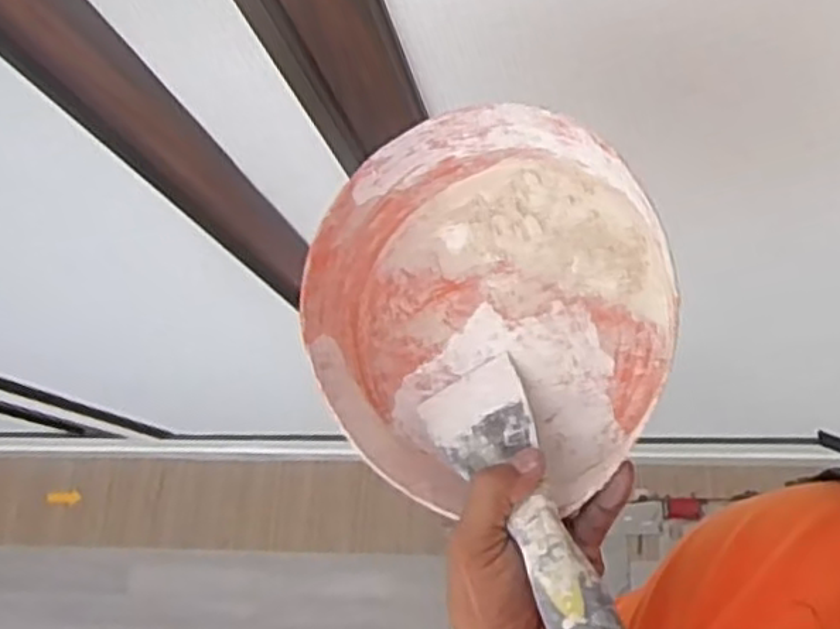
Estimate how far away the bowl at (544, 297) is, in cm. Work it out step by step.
Edge pixels: (456, 111), (456, 519)
True span ~ 23.3 cm
Span in the image = 519 - 111 = 408 px
Focal length ~ 830 px
Distance from the camera = focal length * true span / span in the image = 830 * 23.3 / 408 = 47.4 cm
